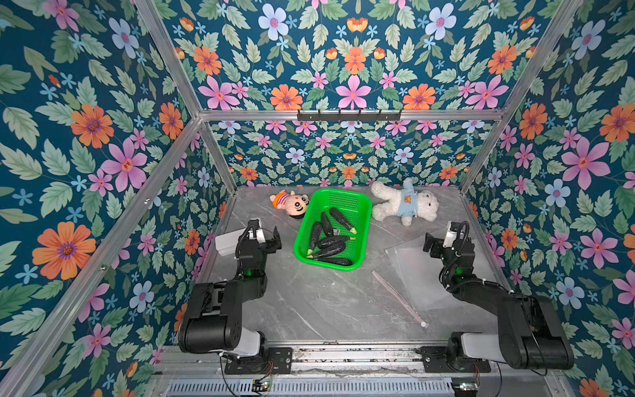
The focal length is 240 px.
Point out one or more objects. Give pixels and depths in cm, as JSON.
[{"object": "clear zip-top bag pink zipper", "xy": [405, 303], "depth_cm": 86.1}]
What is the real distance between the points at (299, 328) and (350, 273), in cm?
26.4
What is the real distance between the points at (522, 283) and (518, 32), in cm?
84.8
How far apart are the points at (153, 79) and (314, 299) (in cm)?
87.7
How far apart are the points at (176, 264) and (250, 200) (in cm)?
42.4
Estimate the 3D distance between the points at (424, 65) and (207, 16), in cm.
69.1
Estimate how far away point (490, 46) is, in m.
0.779
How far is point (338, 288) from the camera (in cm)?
90.4
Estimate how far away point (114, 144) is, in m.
0.621
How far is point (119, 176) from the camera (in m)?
0.634
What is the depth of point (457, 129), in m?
1.021
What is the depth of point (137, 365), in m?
0.687
